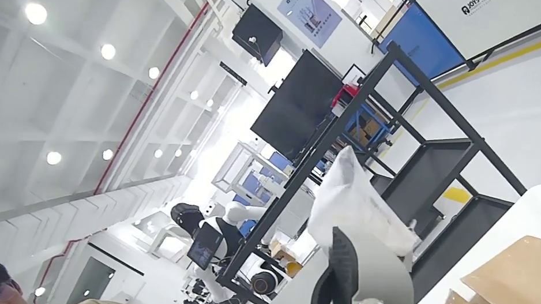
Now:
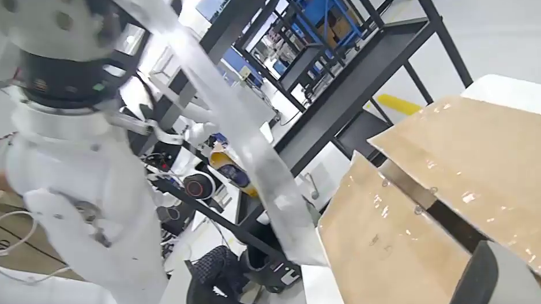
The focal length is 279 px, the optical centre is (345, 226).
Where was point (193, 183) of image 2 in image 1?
[259, 280]
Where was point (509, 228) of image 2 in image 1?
out of view
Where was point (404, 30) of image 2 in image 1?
[446, 146]
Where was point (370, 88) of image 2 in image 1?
[429, 203]
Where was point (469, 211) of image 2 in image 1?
out of view
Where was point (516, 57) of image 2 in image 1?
out of view
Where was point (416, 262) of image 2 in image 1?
out of view
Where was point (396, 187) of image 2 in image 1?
out of view
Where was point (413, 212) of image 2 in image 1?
out of view
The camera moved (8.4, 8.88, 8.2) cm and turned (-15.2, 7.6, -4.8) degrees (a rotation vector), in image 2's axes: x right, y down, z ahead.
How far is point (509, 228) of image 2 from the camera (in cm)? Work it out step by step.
Same point in image 1: out of view, so can't triangulate
Estimated depth: about 17.3 cm
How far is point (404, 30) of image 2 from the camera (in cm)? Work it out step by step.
Same point in image 1: (446, 146)
Lens distortion: too large to triangulate
Estimated depth: about 78.0 cm
